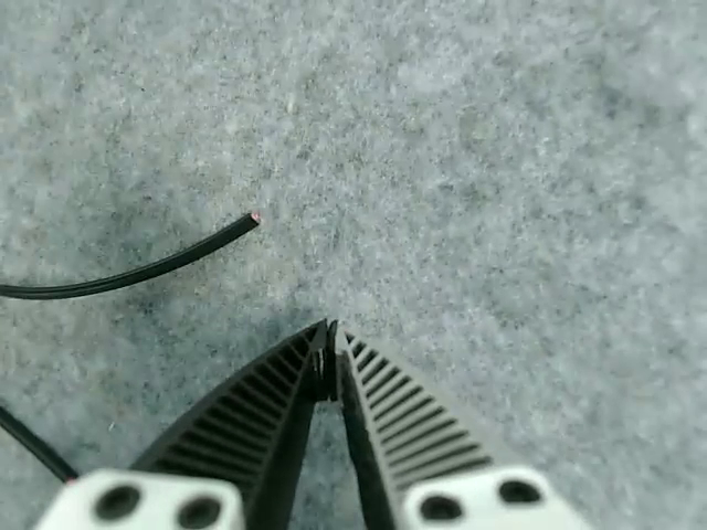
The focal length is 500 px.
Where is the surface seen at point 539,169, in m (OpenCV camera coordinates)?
(0.045, -0.023, 0.121)

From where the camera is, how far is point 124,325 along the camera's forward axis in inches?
5.90

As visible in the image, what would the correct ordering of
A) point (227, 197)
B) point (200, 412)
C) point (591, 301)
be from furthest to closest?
point (227, 197) > point (591, 301) > point (200, 412)

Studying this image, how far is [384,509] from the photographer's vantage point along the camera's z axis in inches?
2.95

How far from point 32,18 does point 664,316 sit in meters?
0.20

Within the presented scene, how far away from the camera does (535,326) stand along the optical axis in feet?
0.40

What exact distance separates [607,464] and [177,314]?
4.67 inches

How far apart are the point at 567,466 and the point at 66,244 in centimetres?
15.4

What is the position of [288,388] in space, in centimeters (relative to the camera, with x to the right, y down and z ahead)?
(-1.4, 2.6, 10.6)

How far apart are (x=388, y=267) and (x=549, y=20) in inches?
2.81

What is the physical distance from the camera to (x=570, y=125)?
0.392ft

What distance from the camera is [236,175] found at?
141mm

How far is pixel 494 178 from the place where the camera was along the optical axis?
0.407 feet

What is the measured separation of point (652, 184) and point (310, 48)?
9.2 cm

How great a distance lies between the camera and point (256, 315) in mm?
139

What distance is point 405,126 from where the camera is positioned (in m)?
0.13

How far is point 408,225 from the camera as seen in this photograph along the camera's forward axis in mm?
129

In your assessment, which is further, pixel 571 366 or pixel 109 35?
pixel 109 35

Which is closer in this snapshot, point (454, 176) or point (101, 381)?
point (454, 176)

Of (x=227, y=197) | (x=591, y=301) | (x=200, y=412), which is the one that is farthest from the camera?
(x=227, y=197)

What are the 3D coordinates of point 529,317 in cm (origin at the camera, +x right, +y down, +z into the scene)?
(4.3, 1.2, 12.2)

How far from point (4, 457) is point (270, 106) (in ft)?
0.46
